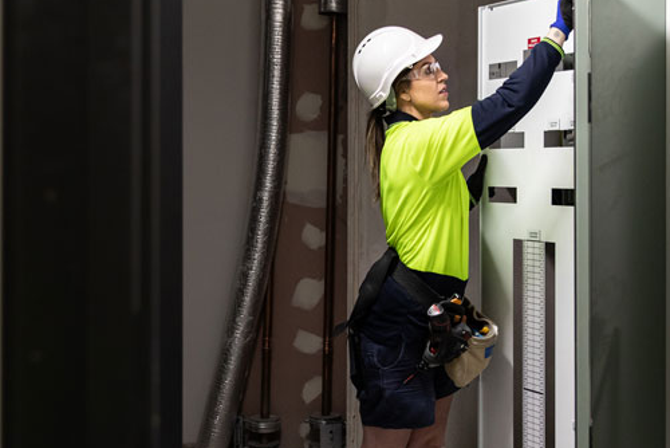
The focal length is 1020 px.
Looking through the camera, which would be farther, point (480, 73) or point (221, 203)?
point (221, 203)

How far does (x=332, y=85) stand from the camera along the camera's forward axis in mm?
4440

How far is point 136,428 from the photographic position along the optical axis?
59 centimetres

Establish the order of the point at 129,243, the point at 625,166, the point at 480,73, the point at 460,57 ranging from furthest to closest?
the point at 460,57, the point at 480,73, the point at 625,166, the point at 129,243

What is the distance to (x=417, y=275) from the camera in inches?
112

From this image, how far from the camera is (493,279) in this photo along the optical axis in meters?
3.08

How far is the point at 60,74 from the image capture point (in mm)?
576

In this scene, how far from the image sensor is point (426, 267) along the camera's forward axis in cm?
284

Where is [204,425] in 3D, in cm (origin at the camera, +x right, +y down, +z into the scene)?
(-57, 88, 441)

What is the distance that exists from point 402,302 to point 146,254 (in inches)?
88.4

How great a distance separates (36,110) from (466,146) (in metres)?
2.23

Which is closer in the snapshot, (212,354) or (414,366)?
(414,366)

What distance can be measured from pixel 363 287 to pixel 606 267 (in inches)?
27.3

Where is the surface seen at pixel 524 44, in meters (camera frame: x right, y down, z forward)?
(0.53, -0.51, 2.94)

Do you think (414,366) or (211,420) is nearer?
(414,366)

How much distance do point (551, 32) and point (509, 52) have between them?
0.37m

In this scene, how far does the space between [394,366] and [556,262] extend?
52 centimetres

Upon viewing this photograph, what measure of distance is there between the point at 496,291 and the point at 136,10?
101 inches

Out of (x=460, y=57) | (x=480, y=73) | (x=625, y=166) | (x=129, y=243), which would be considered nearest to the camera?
(x=129, y=243)

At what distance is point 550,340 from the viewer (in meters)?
2.82

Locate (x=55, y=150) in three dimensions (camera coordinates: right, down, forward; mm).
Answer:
(-160, -42, 578)

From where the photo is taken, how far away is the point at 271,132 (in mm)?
4295

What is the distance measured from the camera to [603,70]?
251 centimetres
